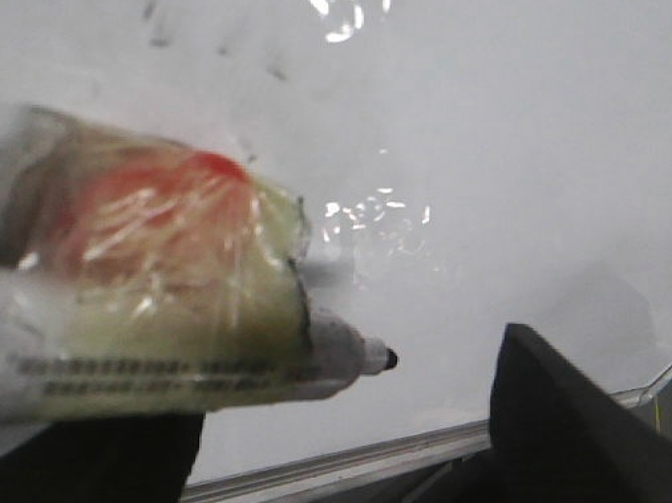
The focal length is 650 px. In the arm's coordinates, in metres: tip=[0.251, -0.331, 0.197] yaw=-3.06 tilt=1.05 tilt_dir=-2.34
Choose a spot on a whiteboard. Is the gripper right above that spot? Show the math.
Whiteboard: pixel (507, 88)
Going straight down, the gripper lands at: (349, 366)
Gap right in the image ≈ 0.019 m
Gap up in the image ≈ 0.055 m
Image right, in the arm's axes = (cos(yaw), sin(yaw)) = (cos(-3.06), sin(-3.06)) = (-0.997, -0.082)
Image up, in the arm's axes = (-sin(yaw), cos(yaw)) = (0.082, -0.997)
Move = gap right · image right + gap up · image up = 0.019 · (-0.997, -0.082) + 0.055 · (0.082, -0.997) = (-0.014, -0.056) m
New position = tip + move = (0.251, -0.331) + (-0.014, -0.056) = (0.237, -0.387) m
Distance to move = √((-0.014)² + (-0.056)²) = 0.058 m
Lined up (within 0.02 m)? 0.058 ≥ 0.02, so no
